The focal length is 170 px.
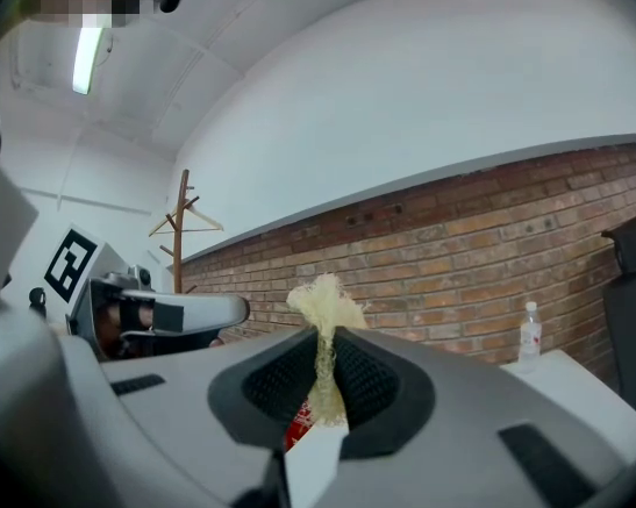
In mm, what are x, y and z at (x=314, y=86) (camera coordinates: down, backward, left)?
(-845, -662, 26)

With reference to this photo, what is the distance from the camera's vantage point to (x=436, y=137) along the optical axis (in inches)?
15.60

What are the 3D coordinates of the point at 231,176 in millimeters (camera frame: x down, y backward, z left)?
(-481, -974, 546)

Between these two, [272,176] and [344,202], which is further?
[272,176]

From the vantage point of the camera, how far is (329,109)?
607 millimetres

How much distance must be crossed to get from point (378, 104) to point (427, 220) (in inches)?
18.48

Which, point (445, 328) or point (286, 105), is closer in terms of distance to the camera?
point (445, 328)

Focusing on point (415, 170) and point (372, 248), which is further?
point (372, 248)

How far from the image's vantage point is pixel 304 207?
0.652 metres

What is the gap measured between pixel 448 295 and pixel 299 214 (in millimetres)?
625

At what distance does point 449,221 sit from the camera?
0.497m

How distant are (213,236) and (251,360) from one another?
1.182 meters

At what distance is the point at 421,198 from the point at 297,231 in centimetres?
56.7

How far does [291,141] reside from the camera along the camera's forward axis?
0.713m

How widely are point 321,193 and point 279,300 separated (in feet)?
1.904

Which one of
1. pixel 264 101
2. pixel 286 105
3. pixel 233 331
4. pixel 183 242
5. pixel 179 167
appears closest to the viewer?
pixel 286 105

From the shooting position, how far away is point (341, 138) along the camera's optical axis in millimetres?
574

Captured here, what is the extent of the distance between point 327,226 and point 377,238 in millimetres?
228

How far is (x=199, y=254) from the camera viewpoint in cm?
126.0

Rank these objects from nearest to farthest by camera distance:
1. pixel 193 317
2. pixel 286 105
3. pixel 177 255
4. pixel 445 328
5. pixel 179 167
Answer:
pixel 193 317
pixel 445 328
pixel 177 255
pixel 286 105
pixel 179 167

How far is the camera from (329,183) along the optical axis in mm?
595

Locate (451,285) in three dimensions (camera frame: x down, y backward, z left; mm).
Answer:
(111, -489, -440)

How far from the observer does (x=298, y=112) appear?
2.315ft
